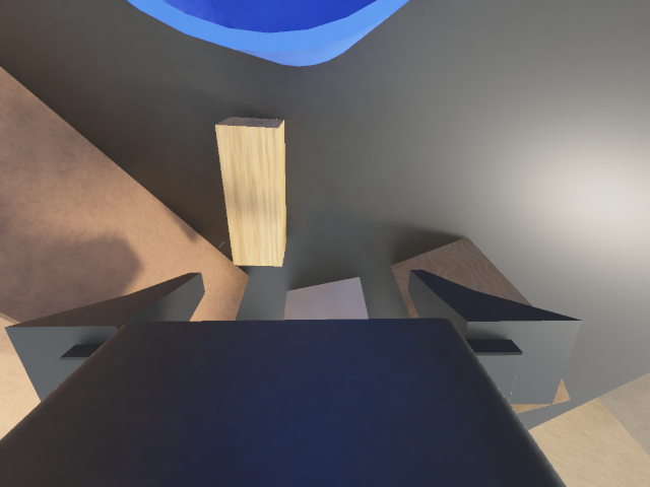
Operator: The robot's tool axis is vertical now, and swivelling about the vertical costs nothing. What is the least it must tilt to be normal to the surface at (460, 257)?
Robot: 90°
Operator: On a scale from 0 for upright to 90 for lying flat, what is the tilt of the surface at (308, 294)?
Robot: 0°
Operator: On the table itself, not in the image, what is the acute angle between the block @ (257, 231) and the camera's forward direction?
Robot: 6°
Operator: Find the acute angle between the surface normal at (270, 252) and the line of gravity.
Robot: 0°
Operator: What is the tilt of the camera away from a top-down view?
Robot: 31°
